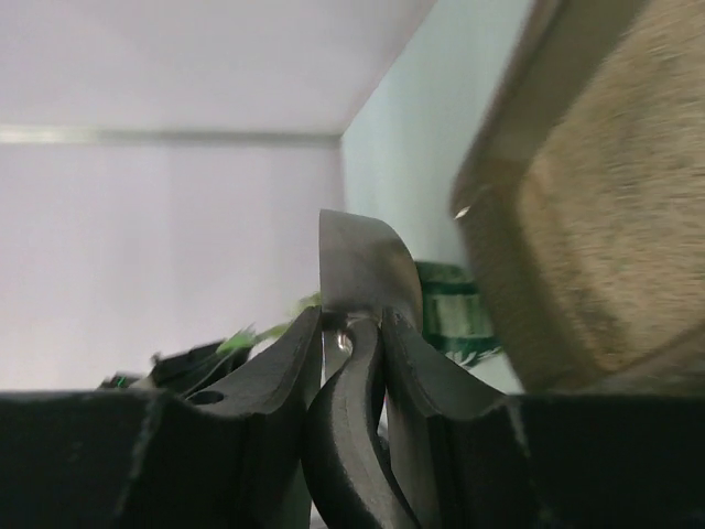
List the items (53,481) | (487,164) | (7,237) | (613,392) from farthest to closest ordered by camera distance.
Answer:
(7,237) > (487,164) > (613,392) > (53,481)

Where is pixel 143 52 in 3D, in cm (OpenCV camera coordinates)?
(-34.8, -35.1, 69.4)

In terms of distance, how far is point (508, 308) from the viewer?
0.363 meters

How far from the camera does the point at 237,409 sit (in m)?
0.067

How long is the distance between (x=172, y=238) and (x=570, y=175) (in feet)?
3.106

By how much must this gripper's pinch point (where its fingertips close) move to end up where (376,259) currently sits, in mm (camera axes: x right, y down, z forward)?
(8, -20, 19)

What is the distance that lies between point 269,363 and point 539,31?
30.6cm

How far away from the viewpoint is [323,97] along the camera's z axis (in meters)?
0.893

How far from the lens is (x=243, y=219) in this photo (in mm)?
1118

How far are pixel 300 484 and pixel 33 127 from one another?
3.888 feet

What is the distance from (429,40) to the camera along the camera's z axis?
64.6 centimetres

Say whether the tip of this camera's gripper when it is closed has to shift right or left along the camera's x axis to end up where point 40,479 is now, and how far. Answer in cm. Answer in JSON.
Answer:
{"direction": "left", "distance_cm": 2.1}

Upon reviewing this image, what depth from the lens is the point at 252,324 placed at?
1.108 m

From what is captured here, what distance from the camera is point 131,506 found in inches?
1.22

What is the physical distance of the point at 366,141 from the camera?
97.3 centimetres

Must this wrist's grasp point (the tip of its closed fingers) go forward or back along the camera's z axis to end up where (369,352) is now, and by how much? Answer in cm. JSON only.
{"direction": "back", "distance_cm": 3.0}

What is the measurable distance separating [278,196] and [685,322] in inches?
39.01

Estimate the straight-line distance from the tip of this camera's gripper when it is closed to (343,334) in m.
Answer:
0.010

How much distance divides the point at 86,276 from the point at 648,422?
1.177 m

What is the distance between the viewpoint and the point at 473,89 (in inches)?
20.98

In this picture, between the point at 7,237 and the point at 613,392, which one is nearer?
the point at 613,392

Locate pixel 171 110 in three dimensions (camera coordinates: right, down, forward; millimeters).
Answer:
(-399, -336, 916)

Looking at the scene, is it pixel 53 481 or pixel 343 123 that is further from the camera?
pixel 343 123

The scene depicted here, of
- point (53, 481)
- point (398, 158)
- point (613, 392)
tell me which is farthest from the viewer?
point (398, 158)

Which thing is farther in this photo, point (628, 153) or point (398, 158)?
point (398, 158)

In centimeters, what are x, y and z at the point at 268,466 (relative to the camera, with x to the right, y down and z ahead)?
(-1.3, 2.8, 6.0)

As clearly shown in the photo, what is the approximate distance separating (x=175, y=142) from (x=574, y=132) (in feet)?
3.219
